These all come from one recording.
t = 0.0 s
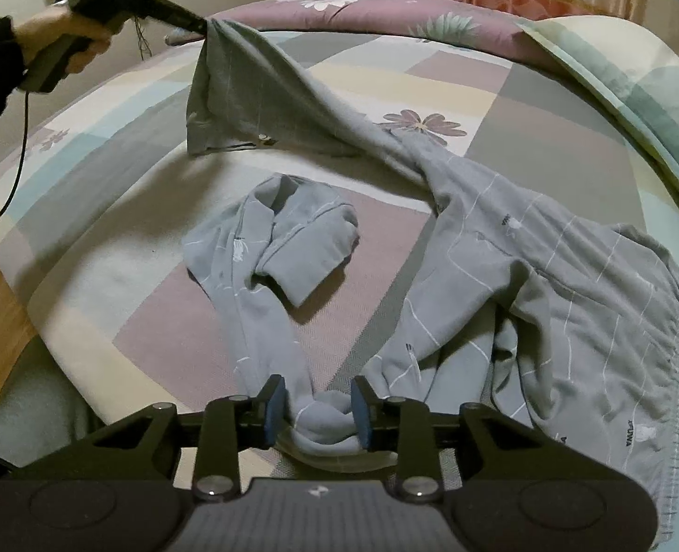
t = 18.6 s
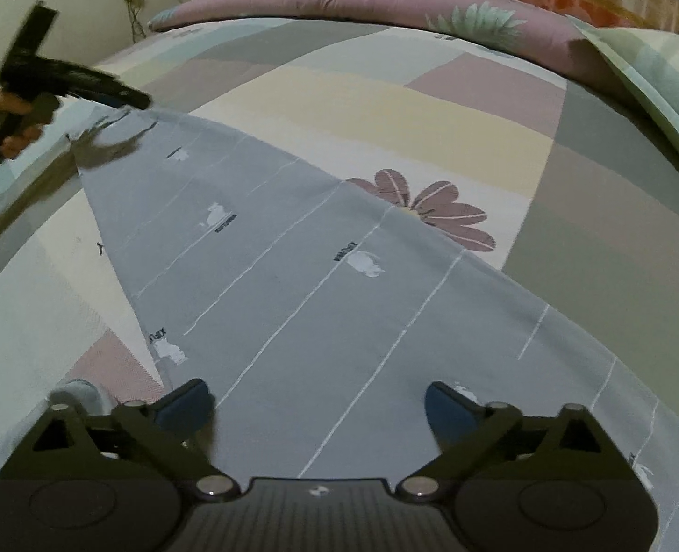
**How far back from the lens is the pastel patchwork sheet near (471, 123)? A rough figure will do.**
290 millimeters

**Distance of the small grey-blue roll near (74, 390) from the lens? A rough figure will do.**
133 millimeters

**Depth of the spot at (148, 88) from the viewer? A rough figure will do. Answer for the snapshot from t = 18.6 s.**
423 millimeters

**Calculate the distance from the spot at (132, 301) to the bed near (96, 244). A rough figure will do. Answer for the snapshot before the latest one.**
119 millimeters

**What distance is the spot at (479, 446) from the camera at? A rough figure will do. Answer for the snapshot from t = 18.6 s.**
68 millimeters

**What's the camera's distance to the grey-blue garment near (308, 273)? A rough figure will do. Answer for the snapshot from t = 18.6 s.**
189 millimeters

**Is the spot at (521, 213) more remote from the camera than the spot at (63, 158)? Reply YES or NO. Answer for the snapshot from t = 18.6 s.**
NO

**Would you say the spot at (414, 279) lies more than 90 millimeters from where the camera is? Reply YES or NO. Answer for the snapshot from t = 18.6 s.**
YES

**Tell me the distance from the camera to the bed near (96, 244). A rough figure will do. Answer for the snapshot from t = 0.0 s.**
316 millimeters

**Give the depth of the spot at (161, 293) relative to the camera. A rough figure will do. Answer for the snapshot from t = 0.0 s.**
263 millimeters

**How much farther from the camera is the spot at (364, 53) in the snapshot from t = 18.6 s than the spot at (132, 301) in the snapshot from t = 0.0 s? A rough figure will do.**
165 millimeters

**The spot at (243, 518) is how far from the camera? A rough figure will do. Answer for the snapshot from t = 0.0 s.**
44 millimeters

